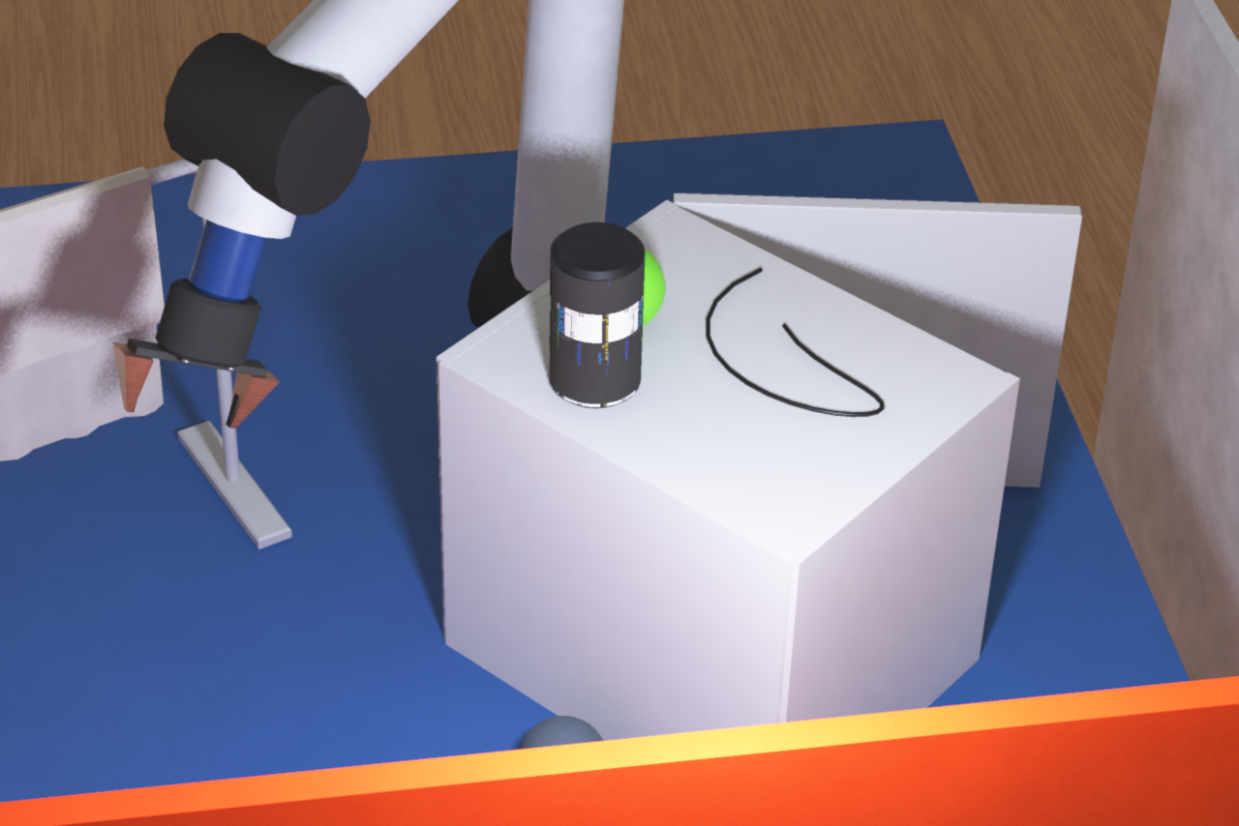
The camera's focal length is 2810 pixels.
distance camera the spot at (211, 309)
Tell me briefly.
About 6.3 feet from the camera.

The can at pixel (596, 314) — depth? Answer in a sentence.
It's about 6.4 feet away.

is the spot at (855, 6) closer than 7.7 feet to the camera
No

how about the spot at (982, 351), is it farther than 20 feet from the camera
No

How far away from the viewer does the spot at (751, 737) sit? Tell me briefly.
5.0 feet from the camera.

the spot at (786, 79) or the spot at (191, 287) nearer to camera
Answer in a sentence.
That's the spot at (191, 287).

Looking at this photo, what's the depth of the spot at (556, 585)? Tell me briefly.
Maybe 6.8 feet.

